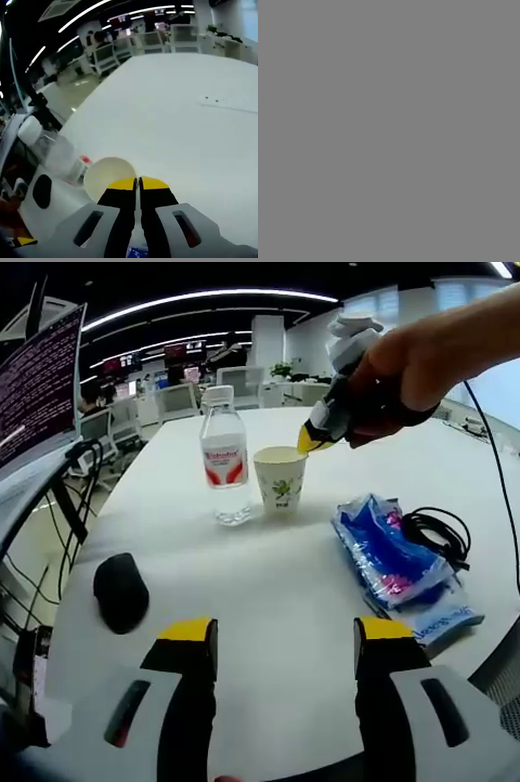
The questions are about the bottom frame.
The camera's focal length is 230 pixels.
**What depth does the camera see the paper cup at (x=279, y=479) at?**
Around 27.2 centimeters

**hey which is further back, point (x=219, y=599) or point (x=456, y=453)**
Point (x=456, y=453)

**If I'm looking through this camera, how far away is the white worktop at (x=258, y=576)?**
Around 23.6 centimeters

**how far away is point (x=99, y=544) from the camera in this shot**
Around 28.7 centimeters

